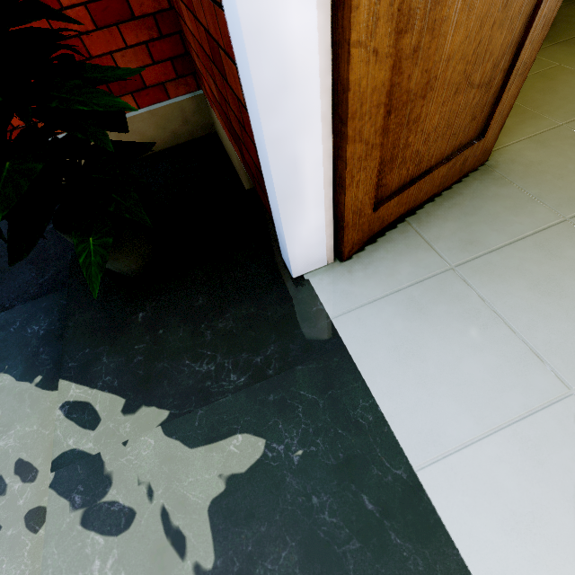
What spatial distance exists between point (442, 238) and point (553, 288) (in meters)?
0.40

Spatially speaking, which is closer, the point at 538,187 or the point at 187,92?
the point at 538,187

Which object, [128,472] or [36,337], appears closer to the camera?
[128,472]

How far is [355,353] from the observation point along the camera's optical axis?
0.96 meters

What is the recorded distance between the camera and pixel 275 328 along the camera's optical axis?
1.05m

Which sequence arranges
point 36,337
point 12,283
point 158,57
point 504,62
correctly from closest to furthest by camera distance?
point 504,62
point 36,337
point 12,283
point 158,57

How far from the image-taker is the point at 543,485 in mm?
709

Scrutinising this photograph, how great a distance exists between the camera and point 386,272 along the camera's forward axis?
1.12 m

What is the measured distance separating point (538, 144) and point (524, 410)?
1346 millimetres

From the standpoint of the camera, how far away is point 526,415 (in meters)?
0.80

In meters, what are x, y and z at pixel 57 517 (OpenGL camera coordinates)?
(-0.65, -0.65, -0.81)

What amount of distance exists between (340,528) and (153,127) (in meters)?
2.91

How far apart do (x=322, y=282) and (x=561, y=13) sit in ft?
10.1

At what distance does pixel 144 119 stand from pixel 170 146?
286mm

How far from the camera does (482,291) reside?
1.02 metres

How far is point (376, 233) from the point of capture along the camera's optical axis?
1188mm

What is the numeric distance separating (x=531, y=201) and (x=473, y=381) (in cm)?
88

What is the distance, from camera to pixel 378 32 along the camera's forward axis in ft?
2.01

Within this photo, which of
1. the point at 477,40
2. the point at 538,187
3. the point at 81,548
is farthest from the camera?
the point at 538,187

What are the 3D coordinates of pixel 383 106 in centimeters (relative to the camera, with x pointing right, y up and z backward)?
(25, 48, -75)

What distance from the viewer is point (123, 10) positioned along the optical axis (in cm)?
189

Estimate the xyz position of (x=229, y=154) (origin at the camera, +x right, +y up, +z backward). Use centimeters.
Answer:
(-45, 105, -226)

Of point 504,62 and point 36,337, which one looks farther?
point 36,337
